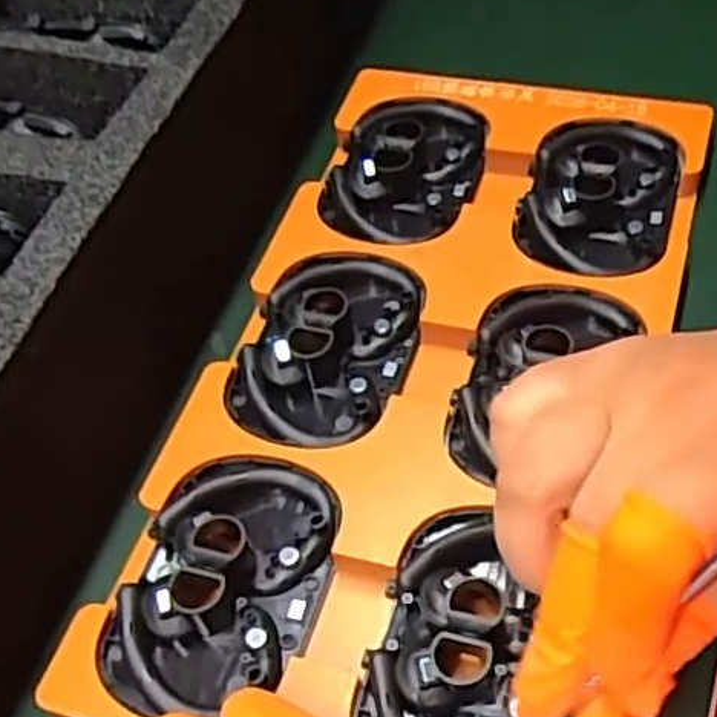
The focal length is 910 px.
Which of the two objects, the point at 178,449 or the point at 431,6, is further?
the point at 431,6

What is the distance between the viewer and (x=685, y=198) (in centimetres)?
37.4

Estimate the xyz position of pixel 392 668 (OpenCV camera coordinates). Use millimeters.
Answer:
(10, 87, 248)

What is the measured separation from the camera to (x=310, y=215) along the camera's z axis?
0.378 metres

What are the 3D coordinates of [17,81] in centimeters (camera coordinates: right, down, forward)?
(-12.7, -10.2, 36.0)

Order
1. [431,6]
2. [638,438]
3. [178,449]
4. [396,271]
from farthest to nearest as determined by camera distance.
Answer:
[431,6], [396,271], [178,449], [638,438]

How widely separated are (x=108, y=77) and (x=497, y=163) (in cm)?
15.8

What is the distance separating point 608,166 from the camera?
360 millimetres

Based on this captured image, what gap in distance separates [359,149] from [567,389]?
19.2 cm

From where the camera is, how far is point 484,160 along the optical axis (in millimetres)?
395

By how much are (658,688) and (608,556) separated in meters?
0.049

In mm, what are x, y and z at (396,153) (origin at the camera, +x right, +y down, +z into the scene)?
(16, -81, 378)

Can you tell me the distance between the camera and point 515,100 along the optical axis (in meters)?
0.410

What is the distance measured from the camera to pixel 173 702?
9.92 inches

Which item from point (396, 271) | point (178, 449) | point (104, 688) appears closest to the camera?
point (104, 688)

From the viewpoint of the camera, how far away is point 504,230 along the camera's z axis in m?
0.361

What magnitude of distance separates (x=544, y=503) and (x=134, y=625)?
12.8 cm

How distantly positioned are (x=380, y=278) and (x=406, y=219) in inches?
1.66

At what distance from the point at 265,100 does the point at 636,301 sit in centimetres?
20.0

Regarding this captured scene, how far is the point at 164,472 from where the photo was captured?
303 mm

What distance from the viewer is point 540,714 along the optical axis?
23.1 cm

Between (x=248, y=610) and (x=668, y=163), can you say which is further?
(x=668, y=163)
